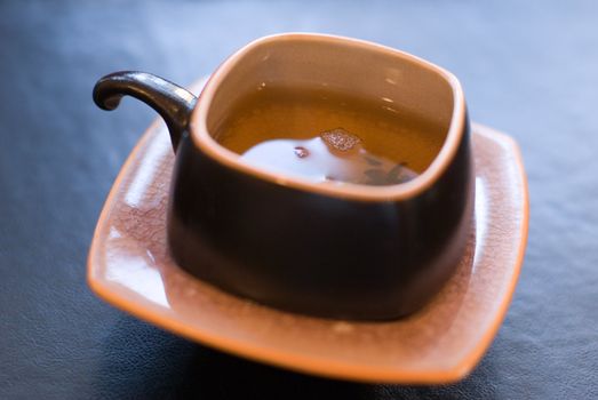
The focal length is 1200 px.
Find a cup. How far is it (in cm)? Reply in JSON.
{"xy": [303, 213], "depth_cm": 34.2}
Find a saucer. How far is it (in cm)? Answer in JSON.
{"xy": [303, 336], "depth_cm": 34.8}
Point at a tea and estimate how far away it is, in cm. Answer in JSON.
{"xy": [331, 137], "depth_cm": 40.6}
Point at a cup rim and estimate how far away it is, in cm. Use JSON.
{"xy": [336, 188], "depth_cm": 33.9}
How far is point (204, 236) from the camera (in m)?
0.357
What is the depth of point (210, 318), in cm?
35.1
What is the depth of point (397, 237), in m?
0.345
